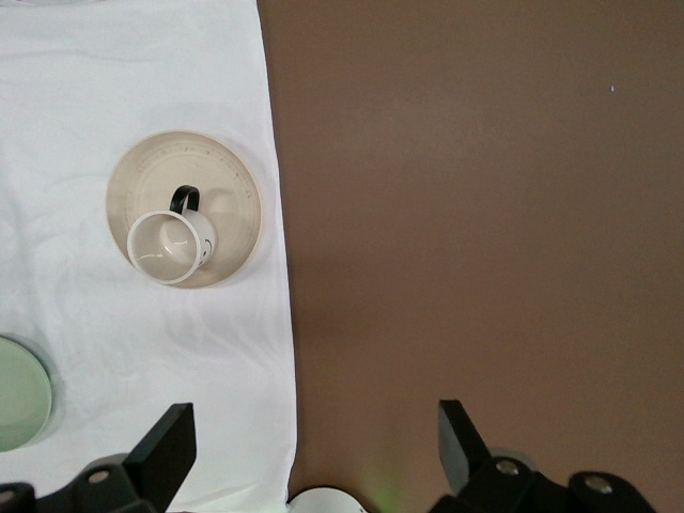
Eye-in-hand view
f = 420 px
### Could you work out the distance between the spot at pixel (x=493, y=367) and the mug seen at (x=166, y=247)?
roughly 526 mm

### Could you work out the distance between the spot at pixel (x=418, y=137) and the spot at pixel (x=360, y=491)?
roughly 572 mm

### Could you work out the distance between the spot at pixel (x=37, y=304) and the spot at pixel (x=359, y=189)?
roughly 525 mm

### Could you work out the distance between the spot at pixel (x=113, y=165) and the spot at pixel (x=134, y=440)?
roughly 439 mm

